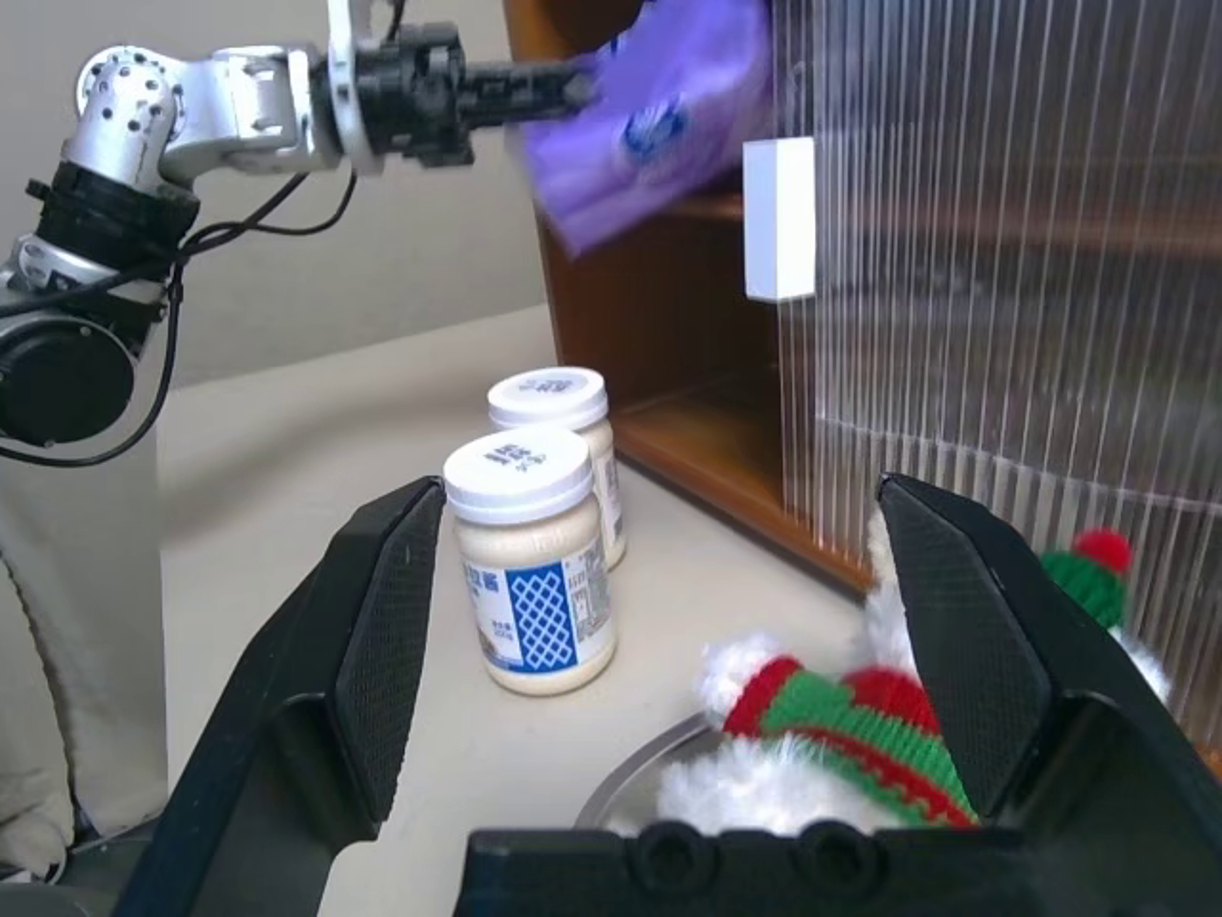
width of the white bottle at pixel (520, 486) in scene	5 centimetres.
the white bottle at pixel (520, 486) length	11 centimetres.
